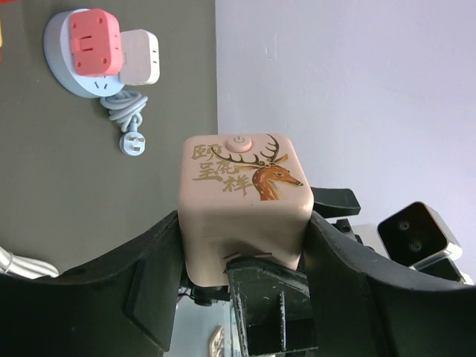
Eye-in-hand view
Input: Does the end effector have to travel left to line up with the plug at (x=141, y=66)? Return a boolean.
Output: True
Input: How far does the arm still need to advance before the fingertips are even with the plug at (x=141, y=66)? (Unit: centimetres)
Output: 26.4
